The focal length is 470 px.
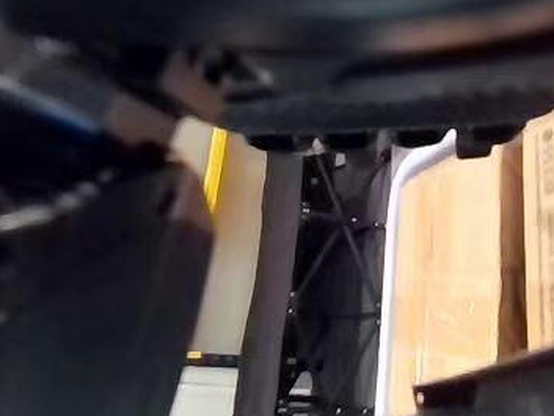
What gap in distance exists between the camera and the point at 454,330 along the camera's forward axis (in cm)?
32.2

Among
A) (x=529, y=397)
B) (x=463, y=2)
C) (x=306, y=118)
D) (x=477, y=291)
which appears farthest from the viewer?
(x=477, y=291)

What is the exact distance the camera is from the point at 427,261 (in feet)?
1.23

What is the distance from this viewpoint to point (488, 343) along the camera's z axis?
0.28 meters

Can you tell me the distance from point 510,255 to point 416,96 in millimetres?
252

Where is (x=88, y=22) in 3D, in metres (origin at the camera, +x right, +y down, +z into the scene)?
(-0.020, -0.020, 0.056)

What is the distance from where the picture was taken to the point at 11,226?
0.05 meters

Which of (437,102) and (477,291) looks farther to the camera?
(477,291)

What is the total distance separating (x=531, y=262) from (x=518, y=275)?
14 millimetres

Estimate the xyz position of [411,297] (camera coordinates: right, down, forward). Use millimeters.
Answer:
(115, 77, 389)

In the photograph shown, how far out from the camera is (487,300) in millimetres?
293

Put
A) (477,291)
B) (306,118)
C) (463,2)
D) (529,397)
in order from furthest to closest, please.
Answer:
(477,291), (529,397), (306,118), (463,2)

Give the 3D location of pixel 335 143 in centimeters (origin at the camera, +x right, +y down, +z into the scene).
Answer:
(1.3, -1.3, 10.1)

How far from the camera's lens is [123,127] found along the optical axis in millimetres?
62

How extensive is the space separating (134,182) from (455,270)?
31.3cm

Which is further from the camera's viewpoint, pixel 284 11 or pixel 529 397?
pixel 529 397

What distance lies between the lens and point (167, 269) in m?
0.07

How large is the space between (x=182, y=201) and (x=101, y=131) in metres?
0.02

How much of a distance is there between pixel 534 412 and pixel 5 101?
0.831 feet

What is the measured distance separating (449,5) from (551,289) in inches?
9.79

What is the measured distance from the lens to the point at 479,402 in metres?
0.25

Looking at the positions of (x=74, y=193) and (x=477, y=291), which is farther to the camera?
(x=477, y=291)

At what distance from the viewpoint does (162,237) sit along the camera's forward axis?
68mm
